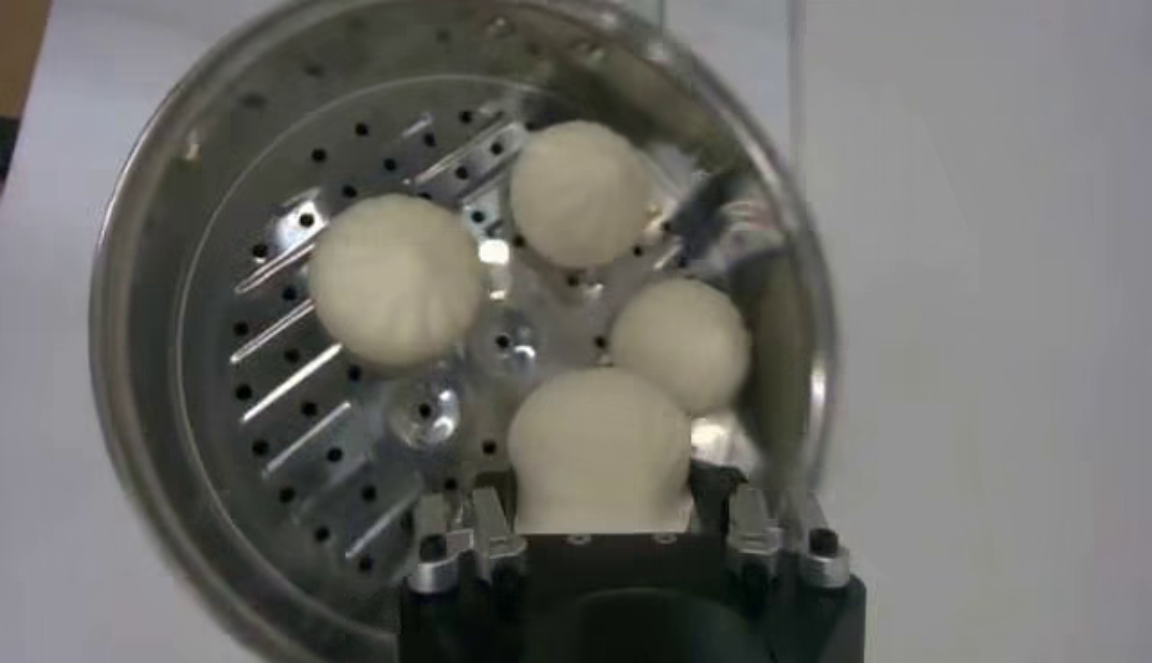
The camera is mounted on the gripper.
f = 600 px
Measured side to side, is the small cream-white dough bun at (393, 267) larger than 3 cm? (yes/no) -> Yes
